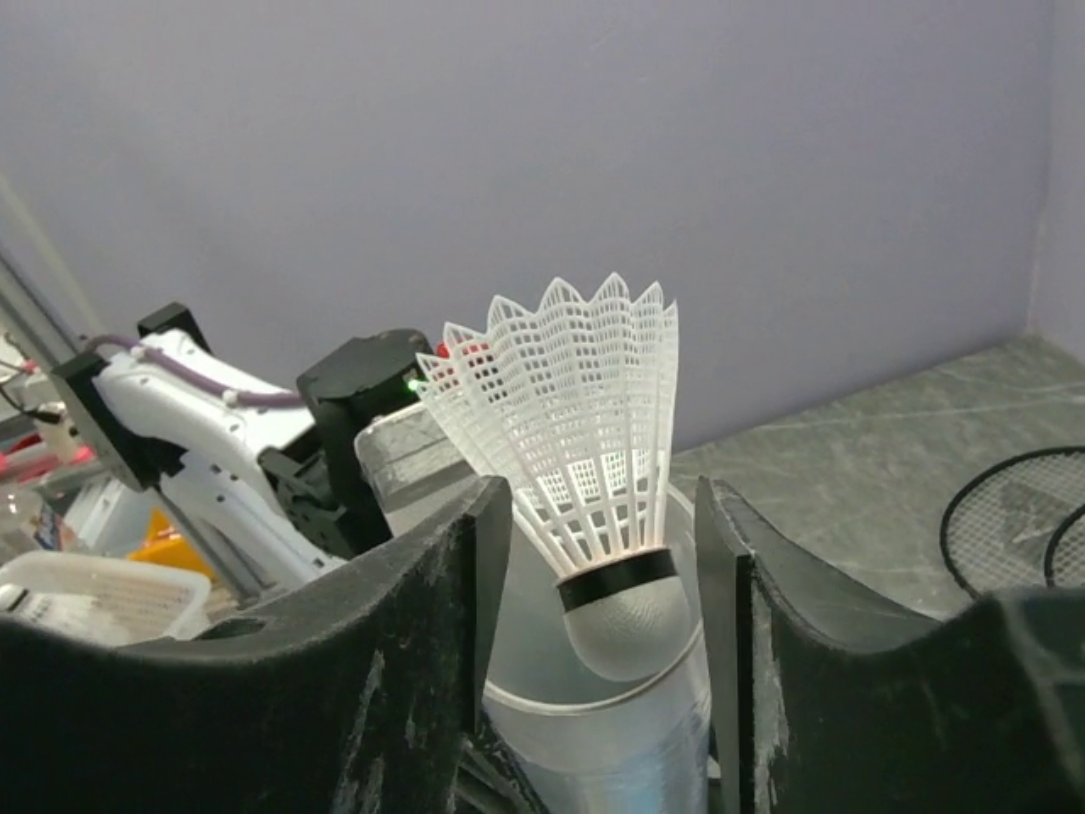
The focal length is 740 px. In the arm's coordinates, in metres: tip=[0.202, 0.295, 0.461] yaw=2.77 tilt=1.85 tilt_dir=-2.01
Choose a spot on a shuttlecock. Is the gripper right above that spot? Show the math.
Shuttlecock: at (550, 390)
Where the gripper would land: (633, 589)
Offset right in the image ≈ -0.011 m
Offset up in the image ≈ 0.031 m
Image right, in the arm's axes = (cos(yaw), sin(yaw)) = (cos(2.77), sin(2.77)) = (-0.932, 0.363)
Image up, in the arm's axes = (-sin(yaw), cos(yaw)) = (-0.363, -0.932)
Move = offset right × image right + offset up × image up = -0.011 × (-0.932, 0.363) + 0.031 × (-0.363, -0.932) = (-0.001, -0.033) m
New position = tip + move = (0.202, 0.295) + (-0.001, -0.033) = (0.201, 0.262) m
Distance to move = √((-0.001)² + (-0.033)²) = 0.033 m
Lined up (within 0.02 m)? 0.033 ≥ 0.02, so no
